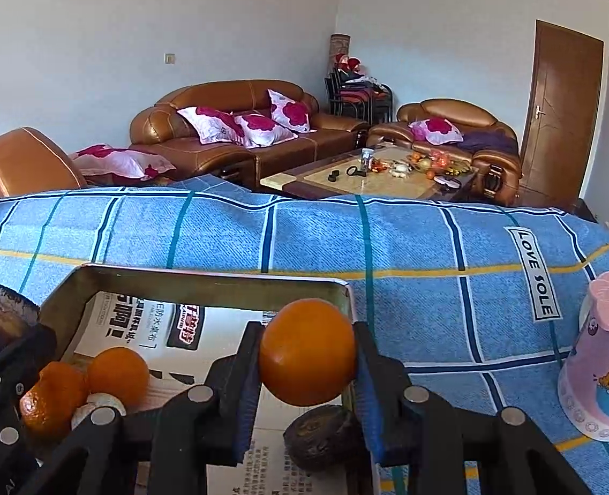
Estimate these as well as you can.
what is the distance from camera to the spot at column 162, row 275 minus the distance to the spot at column 237, row 403
Reply in plain English.
The offset in depth of the spot at column 162, row 275 relative to the spot at column 237, row 403 is 0.13 m.
The spot at column 57, row 268 or the spot at column 348, row 60, farther from camera? Reply in plain English.
Measured from the camera, the farther of the spot at column 57, row 268 and the spot at column 348, row 60 is the spot at column 348, row 60.
distance the spot at column 132, row 135 and the spot at column 162, row 275
Reply in plain English.
The 3D distance between the spot at column 132, row 135 and the spot at column 162, row 275 comes to 2.41 m.
